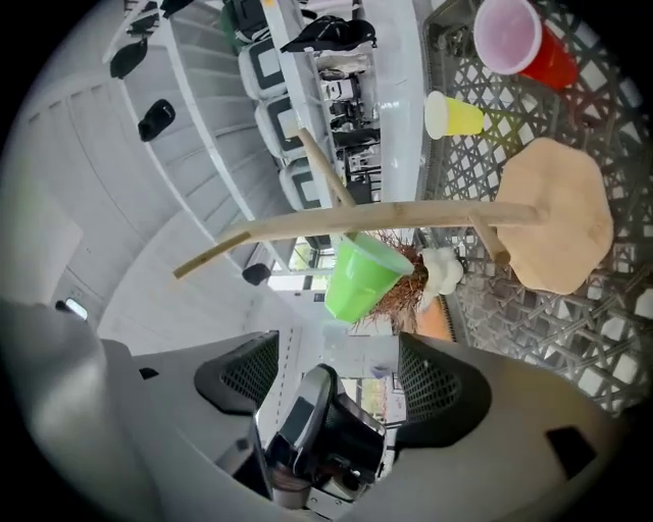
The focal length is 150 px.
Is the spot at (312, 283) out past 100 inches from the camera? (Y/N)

Y

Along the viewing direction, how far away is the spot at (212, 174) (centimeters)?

87.7 centimeters from the camera.

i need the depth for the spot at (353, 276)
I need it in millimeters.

I'd estimate 122 millimeters.

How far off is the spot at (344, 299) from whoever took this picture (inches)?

Roughly 5.3 inches.

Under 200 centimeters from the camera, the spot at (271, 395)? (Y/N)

N

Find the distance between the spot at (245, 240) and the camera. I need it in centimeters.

Roughly 12.4 centimeters from the viewpoint.

